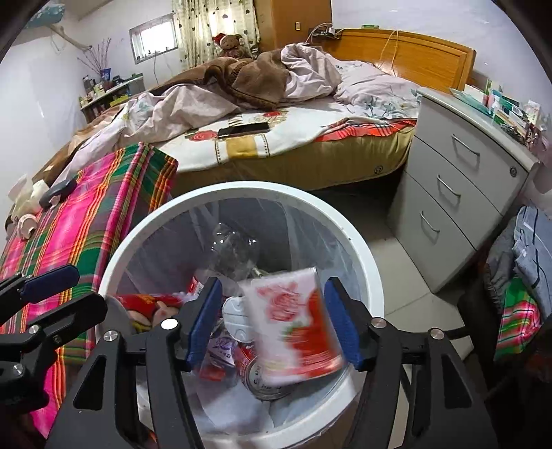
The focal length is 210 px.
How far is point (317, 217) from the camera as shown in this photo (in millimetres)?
189

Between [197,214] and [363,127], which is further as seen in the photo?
[363,127]

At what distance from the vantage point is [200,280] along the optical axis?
215mm

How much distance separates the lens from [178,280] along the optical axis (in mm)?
232

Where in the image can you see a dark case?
(56, 192)

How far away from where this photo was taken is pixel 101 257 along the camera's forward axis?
0.18m

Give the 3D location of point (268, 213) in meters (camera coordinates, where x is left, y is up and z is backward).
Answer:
(0.002, 0.017, -0.225)

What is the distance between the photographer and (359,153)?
559mm

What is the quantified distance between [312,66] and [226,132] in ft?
1.62

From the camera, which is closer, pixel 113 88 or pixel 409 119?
pixel 409 119

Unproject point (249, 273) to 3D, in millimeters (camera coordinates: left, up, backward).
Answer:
(23, -47, -230)

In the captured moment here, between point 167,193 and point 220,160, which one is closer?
point 167,193

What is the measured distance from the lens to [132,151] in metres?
0.35

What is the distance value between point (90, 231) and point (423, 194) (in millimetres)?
804

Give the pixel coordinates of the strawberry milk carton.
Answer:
(294, 325)

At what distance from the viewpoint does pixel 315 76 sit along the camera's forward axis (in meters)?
0.62

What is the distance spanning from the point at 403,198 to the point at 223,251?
68.6cm

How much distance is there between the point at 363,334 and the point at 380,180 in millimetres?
797

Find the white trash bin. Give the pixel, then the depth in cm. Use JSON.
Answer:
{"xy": [358, 256], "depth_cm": 14.9}

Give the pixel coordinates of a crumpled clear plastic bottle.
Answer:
(234, 252)

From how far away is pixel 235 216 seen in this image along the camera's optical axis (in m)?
0.23
